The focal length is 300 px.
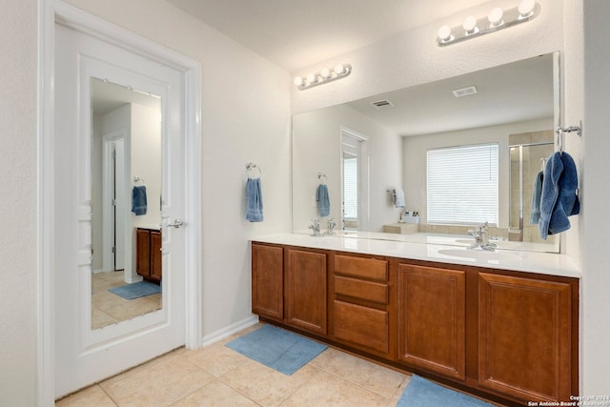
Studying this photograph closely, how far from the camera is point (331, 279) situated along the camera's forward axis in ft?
7.30

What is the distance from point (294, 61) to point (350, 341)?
253 centimetres

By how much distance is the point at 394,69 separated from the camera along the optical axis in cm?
242

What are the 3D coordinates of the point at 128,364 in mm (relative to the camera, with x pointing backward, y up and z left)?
(-1961, -1070, 1175)

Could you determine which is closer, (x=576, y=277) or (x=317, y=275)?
(x=576, y=277)

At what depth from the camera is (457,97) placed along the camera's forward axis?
7.24 feet

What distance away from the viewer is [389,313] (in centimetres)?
194

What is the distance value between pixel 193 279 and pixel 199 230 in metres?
0.38

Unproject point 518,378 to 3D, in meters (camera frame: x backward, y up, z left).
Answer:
(-1.51, -0.90, -1.10)

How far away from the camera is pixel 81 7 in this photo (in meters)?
1.67

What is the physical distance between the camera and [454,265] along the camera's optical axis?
1.70 meters

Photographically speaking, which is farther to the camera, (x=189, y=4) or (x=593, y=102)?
(x=189, y=4)

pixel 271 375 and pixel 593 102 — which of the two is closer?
pixel 593 102

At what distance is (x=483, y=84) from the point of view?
207 centimetres

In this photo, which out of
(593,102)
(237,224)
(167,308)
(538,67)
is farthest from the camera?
(237,224)

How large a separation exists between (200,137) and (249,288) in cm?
139

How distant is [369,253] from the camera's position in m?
2.02

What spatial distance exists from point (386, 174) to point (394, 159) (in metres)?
0.14

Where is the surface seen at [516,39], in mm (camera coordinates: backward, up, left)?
(-1907, 1059, -1364)

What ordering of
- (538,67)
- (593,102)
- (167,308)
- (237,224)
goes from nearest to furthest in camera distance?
(593,102)
(538,67)
(167,308)
(237,224)

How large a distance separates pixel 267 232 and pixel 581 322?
2.24 m

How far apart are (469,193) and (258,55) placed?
7.14 ft

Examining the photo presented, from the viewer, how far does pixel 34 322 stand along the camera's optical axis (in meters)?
1.52
